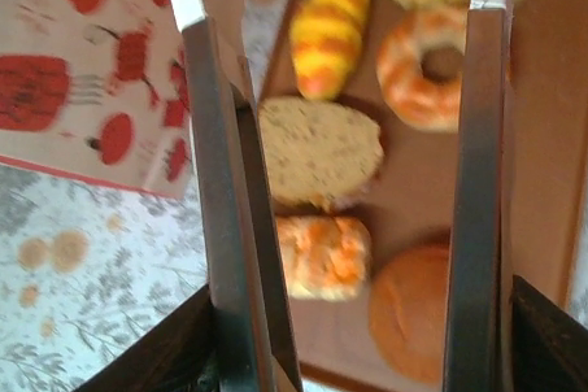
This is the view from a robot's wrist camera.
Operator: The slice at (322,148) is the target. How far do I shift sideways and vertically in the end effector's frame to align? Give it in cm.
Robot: left: 2.6 centimetres and down: 11.8 centimetres
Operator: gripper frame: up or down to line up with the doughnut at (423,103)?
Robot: down
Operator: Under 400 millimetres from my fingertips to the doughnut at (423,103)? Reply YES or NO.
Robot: YES
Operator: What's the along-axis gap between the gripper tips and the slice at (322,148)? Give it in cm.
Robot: 27.7 centimetres
